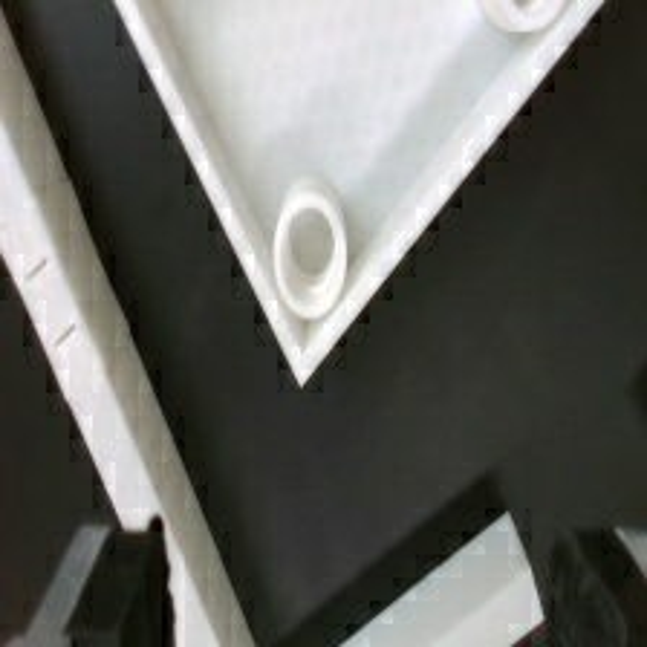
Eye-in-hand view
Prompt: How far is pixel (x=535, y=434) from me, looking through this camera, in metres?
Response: 0.248m.

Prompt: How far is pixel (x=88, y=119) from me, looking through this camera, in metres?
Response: 0.220m.

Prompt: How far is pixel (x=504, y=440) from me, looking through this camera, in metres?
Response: 0.249m.

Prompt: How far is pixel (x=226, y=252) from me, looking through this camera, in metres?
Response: 0.231m.

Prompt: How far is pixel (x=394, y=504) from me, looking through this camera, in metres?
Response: 0.255m.

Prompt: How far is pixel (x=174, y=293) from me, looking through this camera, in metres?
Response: 0.235m.

